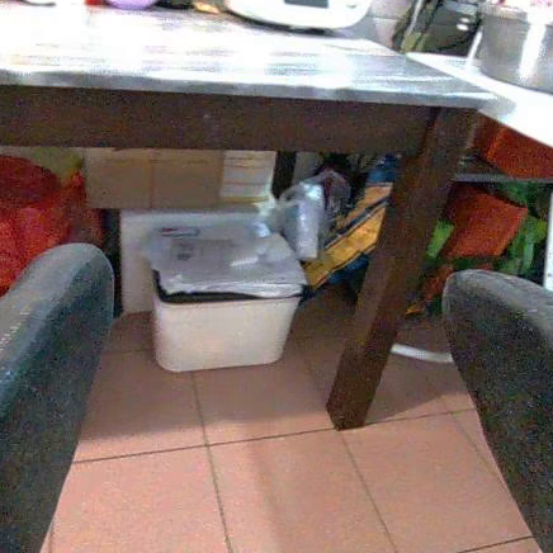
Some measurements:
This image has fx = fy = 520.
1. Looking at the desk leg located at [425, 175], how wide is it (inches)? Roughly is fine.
roughly 3 in
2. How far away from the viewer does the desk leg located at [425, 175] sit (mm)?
roughly 764 mm
